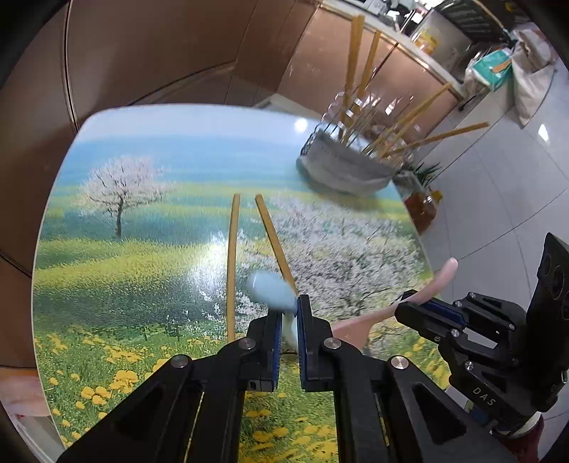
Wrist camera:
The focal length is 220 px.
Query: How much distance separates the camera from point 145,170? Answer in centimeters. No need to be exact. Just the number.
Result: 22
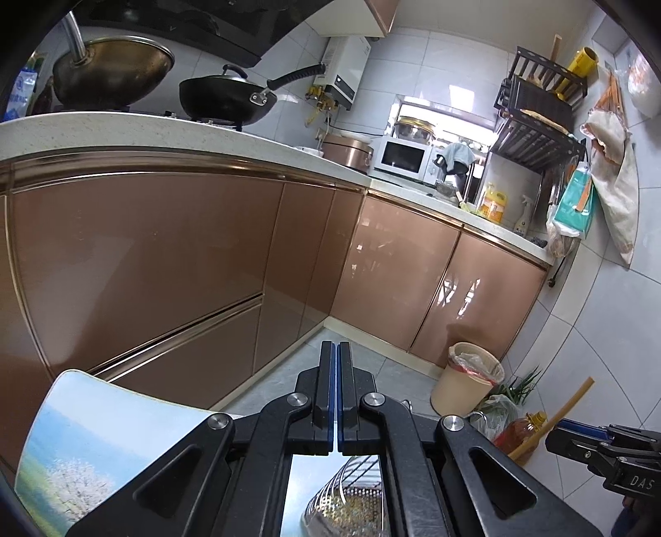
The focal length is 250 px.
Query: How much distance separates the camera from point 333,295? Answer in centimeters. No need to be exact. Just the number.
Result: 125
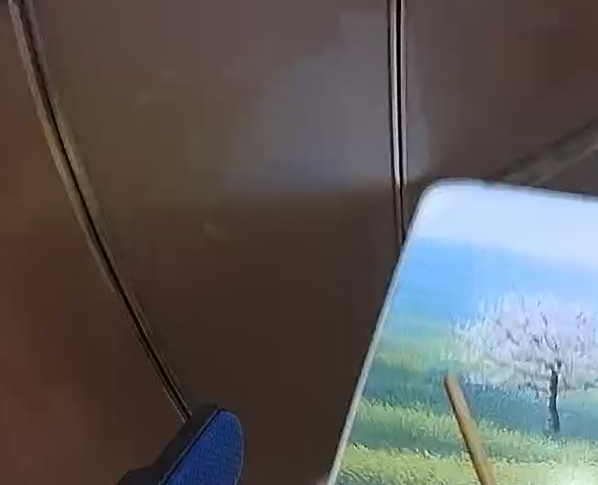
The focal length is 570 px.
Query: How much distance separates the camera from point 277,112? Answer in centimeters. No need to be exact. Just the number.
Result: 40
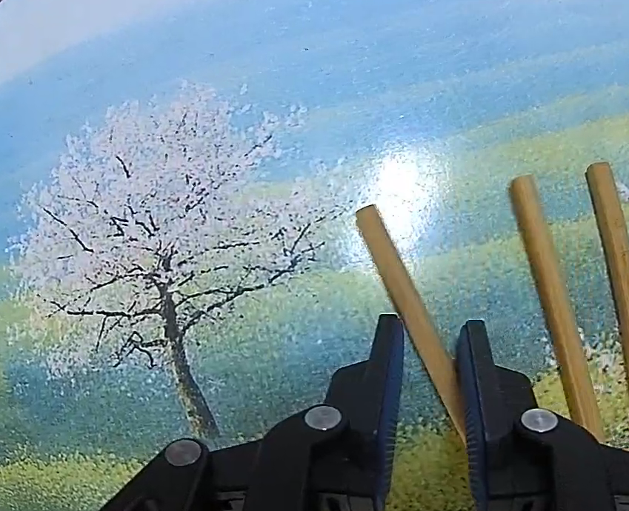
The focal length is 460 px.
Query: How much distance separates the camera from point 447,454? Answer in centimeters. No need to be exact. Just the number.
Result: 12
